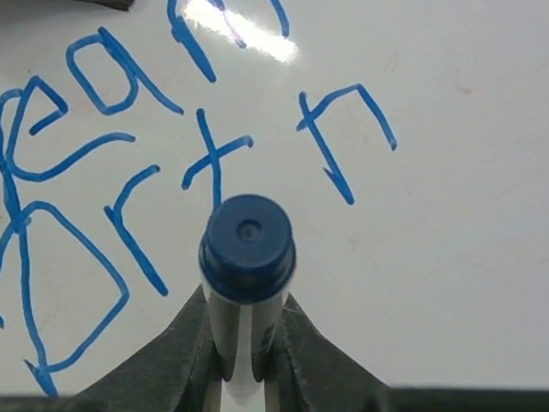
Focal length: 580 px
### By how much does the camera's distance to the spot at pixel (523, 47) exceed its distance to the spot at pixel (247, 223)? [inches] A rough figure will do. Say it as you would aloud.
six inches

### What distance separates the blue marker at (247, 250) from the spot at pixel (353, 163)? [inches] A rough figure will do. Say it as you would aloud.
six inches

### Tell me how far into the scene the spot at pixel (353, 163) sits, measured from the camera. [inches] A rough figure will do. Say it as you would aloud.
nine inches

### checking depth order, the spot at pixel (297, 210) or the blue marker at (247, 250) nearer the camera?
the blue marker at (247, 250)

